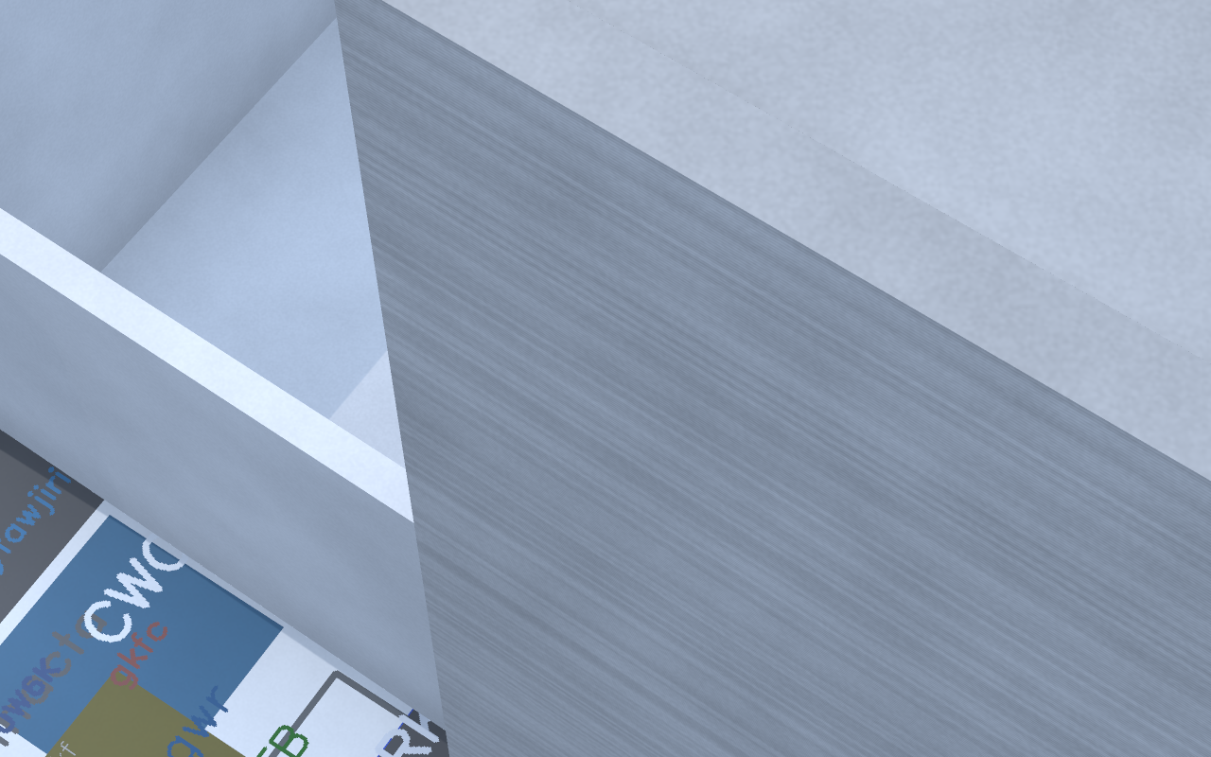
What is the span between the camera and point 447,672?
16.34 inches

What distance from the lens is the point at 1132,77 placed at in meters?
0.23

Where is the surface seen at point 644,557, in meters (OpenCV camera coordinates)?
(0.005, 0.025, 0.312)

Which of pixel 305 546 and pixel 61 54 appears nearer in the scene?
pixel 305 546

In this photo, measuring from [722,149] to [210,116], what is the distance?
377mm

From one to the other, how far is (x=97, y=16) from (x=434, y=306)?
254 millimetres

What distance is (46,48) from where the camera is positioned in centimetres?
50.3

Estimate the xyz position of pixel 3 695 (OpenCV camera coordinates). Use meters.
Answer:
(-0.142, 0.075, 0.539)

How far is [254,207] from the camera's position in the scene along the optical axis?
0.59 metres

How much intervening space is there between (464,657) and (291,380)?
0.18 meters

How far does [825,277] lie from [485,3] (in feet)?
0.15

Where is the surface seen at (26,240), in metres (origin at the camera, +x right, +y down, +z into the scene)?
(-0.114, -0.027, 0.450)

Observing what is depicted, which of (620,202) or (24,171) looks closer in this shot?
(620,202)

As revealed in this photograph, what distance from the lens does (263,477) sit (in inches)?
18.02

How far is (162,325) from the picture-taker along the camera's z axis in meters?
0.44

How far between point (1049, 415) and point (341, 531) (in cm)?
25.5

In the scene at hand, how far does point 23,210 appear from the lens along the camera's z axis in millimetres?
530

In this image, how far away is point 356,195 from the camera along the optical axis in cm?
58.9

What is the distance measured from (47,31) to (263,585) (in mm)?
133

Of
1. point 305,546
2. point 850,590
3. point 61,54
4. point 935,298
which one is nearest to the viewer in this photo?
point 935,298

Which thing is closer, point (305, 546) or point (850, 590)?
point (850, 590)

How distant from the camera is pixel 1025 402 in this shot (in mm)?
220

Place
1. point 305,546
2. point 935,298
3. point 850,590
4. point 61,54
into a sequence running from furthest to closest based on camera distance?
point 61,54
point 305,546
point 850,590
point 935,298
